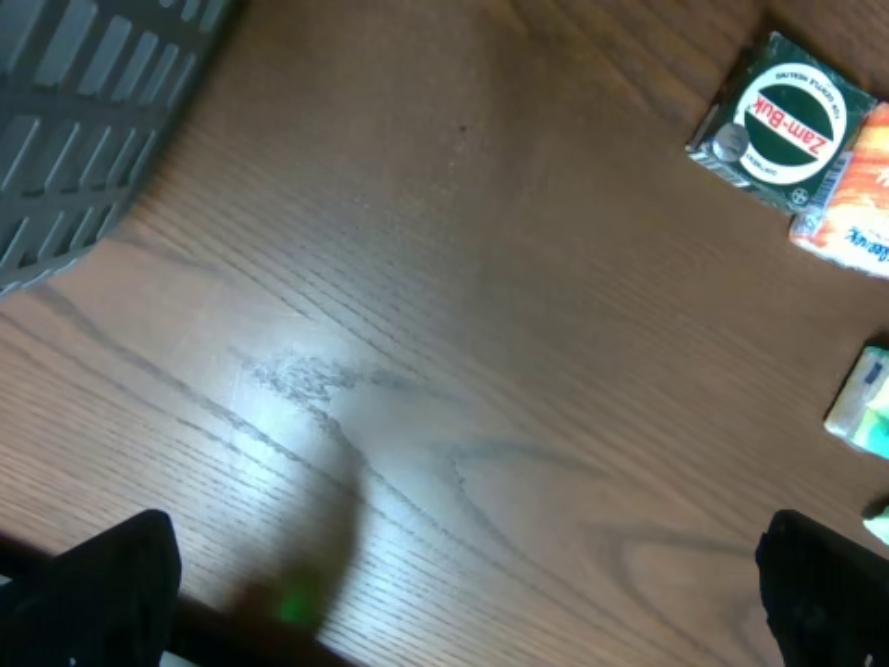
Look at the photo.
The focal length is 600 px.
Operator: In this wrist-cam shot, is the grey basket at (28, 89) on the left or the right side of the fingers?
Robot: left
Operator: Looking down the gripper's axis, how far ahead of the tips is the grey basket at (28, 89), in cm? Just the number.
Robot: 10.8
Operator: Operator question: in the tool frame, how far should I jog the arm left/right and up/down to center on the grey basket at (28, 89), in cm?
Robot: left by 12.1, up by 6.1
